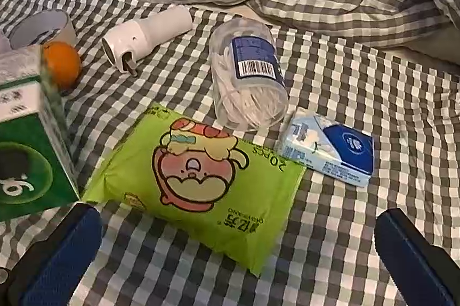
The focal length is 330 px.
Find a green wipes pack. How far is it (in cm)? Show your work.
Position in the image: (196, 176)
Endpoints: (114, 147), (286, 223)
Size in pixels = sqrt((286 - 114)^2 + (223 - 147)^2) = 188 px
Physical size: about 13.0 cm
Depth = focal length * physical size / size in pixels = 330 * 13.0 / 188 = 22.8 cm
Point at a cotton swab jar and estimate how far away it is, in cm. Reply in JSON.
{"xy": [248, 75], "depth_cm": 25.1}
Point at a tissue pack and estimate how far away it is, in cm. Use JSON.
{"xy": [328, 150], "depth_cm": 23.6}
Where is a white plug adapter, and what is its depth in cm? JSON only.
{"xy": [146, 37], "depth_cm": 31.8}
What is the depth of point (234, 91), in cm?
25.8
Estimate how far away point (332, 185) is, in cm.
25.0
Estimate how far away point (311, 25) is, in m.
0.355
